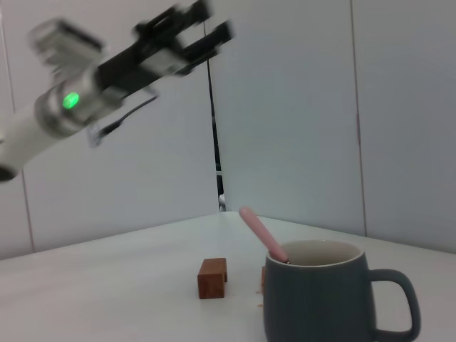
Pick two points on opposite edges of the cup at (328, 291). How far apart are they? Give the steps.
Real size ≈ 11.6 cm
Edge pixels: (264, 291), (414, 291)
Size in pixels = 414 - 264 = 150 px
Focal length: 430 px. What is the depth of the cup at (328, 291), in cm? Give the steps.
Depth = focal length · real size / size in pixels = 430 · 11.6 / 150 = 33.3 cm
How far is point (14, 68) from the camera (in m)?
0.793
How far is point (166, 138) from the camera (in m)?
0.961
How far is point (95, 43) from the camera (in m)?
0.494
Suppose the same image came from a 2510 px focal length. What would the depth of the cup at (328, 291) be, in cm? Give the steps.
Depth = focal length · real size / size in pixels = 2510 · 11.6 / 150 = 194.1 cm
